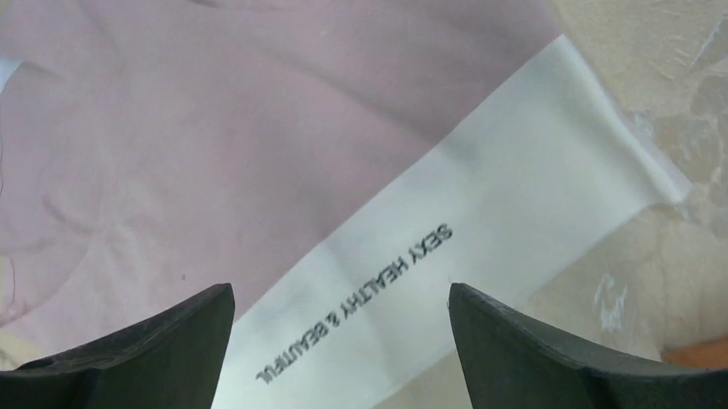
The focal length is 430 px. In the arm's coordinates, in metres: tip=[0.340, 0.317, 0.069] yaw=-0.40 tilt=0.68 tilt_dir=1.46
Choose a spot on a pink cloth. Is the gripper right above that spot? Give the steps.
Pink cloth: at (244, 78)
Where the gripper would land: (366, 253)
Gap right in the picture: about -0.061 m
Gap up in the picture: about 0.083 m
Picture right, in the arm's axes = (cos(yaw), sin(yaw)) = (cos(-0.40), sin(-0.40)) = (0.921, -0.389)
Picture up, in the arm's axes = (-sin(yaw), cos(yaw)) = (0.389, 0.921)
Move = gap right * picture right + gap up * picture up = -0.061 * (0.921, -0.389) + 0.083 * (0.389, 0.921) = (-0.024, 0.100) m
Goal = tip + move = (0.340, 0.317) + (-0.024, 0.100) = (0.316, 0.417) m
Distance to move = sqrt((-0.024)^2 + 0.100^2) = 0.103 m
Lined up (within 0.02 m)? 0.103 >= 0.02, so no
